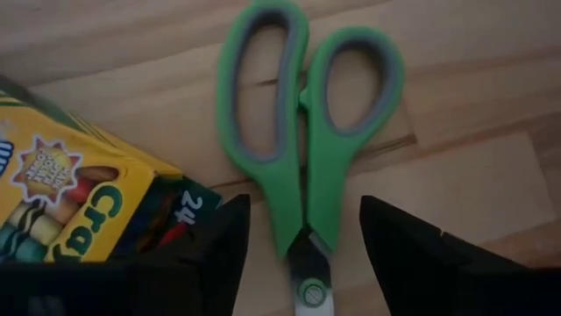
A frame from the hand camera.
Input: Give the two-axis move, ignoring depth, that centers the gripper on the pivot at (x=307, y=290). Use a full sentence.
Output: Relative to where the gripper currently aims, the pivot at (x=307, y=290) lies 0.1 cm left and 2.9 cm down.
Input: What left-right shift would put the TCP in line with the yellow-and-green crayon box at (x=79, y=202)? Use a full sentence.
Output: The lateral offset of the yellow-and-green crayon box at (x=79, y=202) from the gripper fingertips is 7.3 cm left.
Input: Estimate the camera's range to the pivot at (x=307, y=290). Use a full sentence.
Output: In camera coordinates, the pivot at (x=307, y=290) has a depth of 10.9 cm.
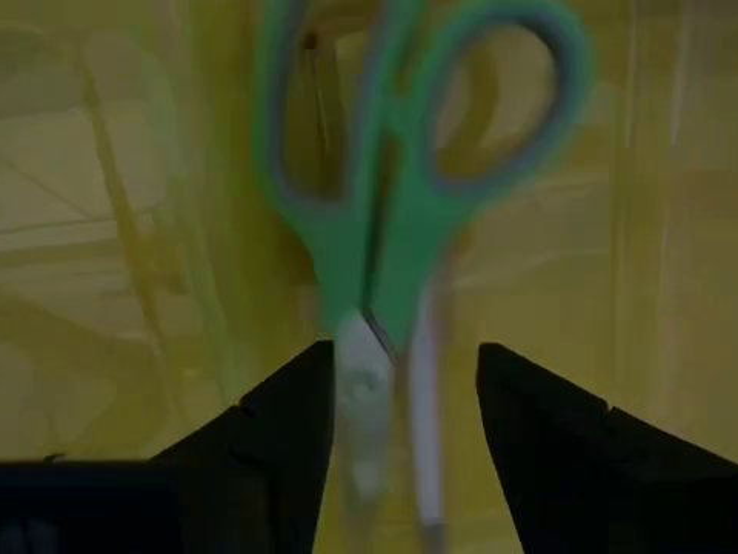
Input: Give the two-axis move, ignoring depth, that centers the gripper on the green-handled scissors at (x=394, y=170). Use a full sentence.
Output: Relative to where the gripper currently aims, the green-handled scissors at (x=394, y=170) lie 0.4 cm left and 4.0 cm up.
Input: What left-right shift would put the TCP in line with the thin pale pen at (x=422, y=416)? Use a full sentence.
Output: The lateral offset of the thin pale pen at (x=422, y=416) from the gripper fingertips is 0.7 cm right.
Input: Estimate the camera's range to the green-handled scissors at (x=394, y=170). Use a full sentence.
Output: In camera coordinates, the green-handled scissors at (x=394, y=170) have a depth of 11.7 cm.
